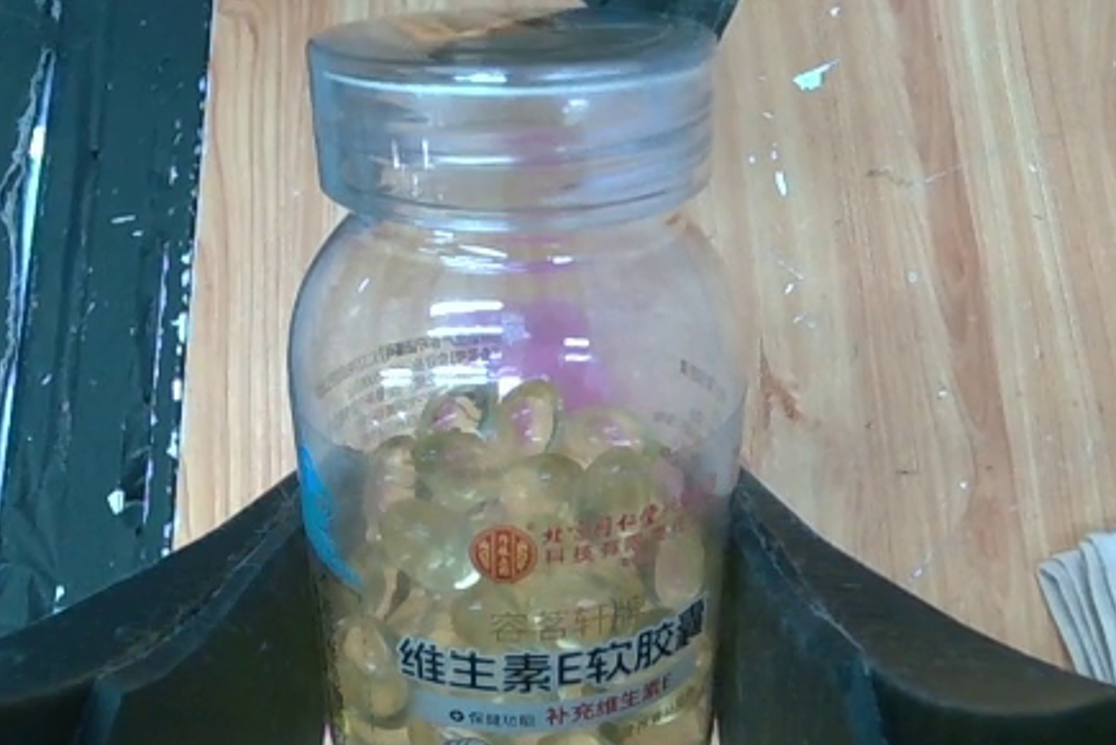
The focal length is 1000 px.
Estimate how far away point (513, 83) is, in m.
0.080
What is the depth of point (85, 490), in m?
0.340
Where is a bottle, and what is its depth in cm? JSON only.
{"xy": [518, 359], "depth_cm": 8.8}
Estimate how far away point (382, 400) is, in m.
0.091
